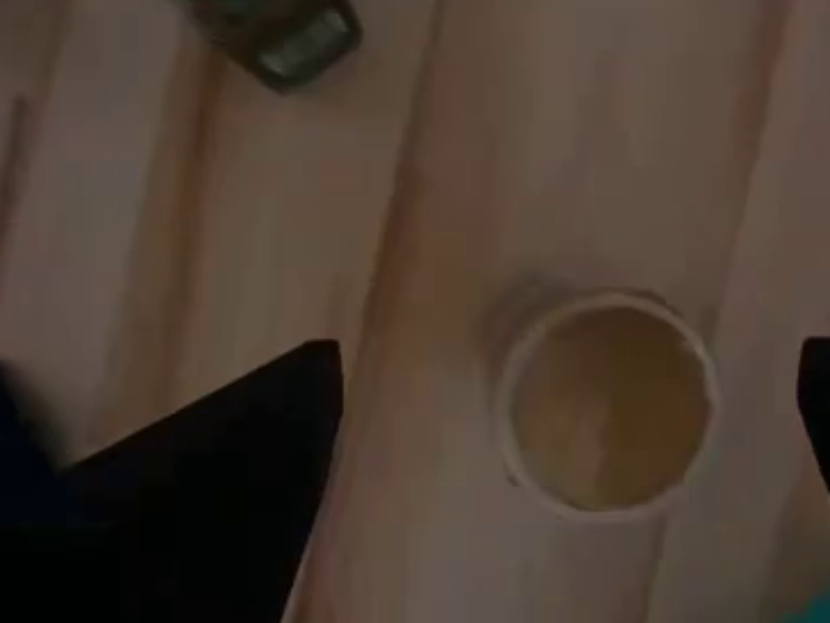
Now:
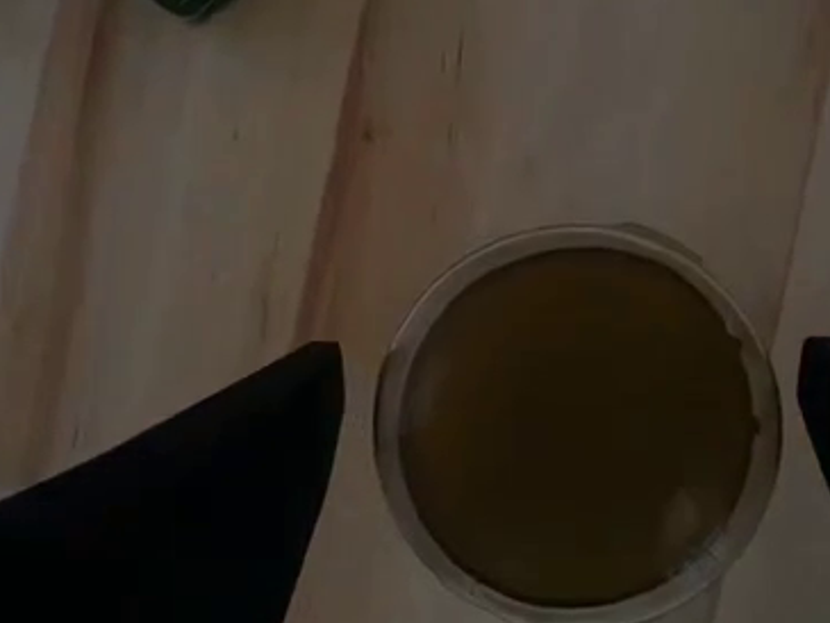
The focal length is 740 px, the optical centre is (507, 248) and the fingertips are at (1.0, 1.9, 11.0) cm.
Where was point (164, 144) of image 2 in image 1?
[259, 188]
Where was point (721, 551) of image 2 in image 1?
[673, 494]
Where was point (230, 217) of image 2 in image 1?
[311, 244]
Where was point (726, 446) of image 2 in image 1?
[687, 423]
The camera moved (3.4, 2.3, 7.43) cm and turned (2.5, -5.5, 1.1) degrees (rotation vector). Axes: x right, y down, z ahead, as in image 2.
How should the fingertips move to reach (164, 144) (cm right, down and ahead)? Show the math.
Match in image 1: (259, 188)
Lens distortion: small
Without the rotation = (259, 188) rotated by (-2.5, 5.5, -1.1) degrees = (336, 226)
Disparity in x = 336 − 164 = 172 px
Pixels from centre = 336 − 507 = -171 px
Depth = (focal length × move right − pixels from centre × move ahead) / disparity = (740 × 3.4 − (-171) × 7.43) / 172 = (2516 − (-1270.53)) / 172 = 3786.53 / 172 = 22.0 cm
Right of the camera = (x − centre x) × depth / focal length = (164 − 507) × 22.0 / 740 = -10.2 cm
Down from the camera = (y − centre y) × depth / focal length = (144 − 248) × 22.0 / 740 = -3.1 cm
Offset = (right, down, depth) − fingertips = (-10.2, -3.1, 22.0) − (1.0, 1.9, 11.0) = (-11.2, -5.0, 11.0) cm
Would closing now pinch that exact spot? no
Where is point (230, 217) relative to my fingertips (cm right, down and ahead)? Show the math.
Match in image 1: (311, 244)
Lens distortion: small
Without the rotation = (311, 244) rotated by (-2.5, 5.5, -1.1) degrees = (386, 279)
Disparity in x = 386 − 230 = 156 px
Pixels from centre = 386 − 507 = -121 px
Depth = (focal length × move right − pixels from centre × move ahead) / disparity = (740 × 3.4 − (-121) × 7.43) / 156 = (2516 − (-899.03)) / 156 = 3415.03 / 156 = 21.9 cm
Right of the camera = (x − centre x) × depth / focal length = (230 − 507) × 21.9 / 740 = -8.2 cm
Down from the camera = (y − centre y) × depth / focal length = (217 − 248) × 21.9 / 740 = -0.9 cm
Offset = (right, down, depth) − fingertips = (-8.2, -0.9, 21.9) − (1.0, 1.9, 11.0) = (-9.2, -2.8, 10.9) cm
Would closing now pinch that exact spot? no
